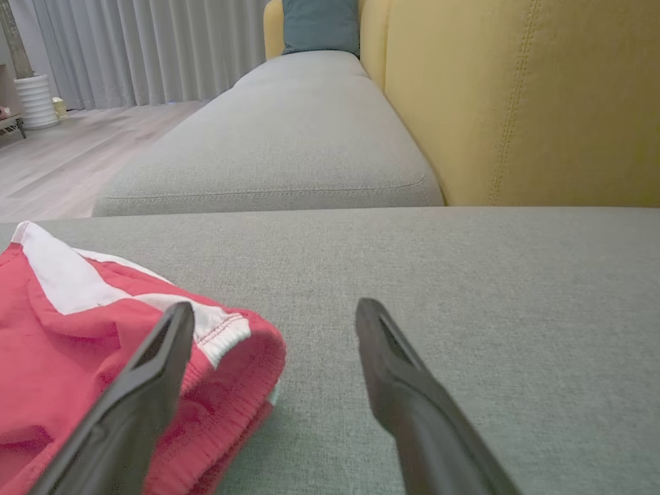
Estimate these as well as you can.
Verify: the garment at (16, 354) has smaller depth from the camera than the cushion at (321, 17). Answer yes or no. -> yes
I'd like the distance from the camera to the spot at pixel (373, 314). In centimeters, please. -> 10.1 cm
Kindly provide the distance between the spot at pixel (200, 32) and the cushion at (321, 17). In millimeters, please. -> 1430 mm
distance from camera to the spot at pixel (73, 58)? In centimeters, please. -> 340.2 cm
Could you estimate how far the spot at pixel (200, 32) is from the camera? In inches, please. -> 133.5 in
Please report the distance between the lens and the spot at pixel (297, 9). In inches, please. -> 99.1 in
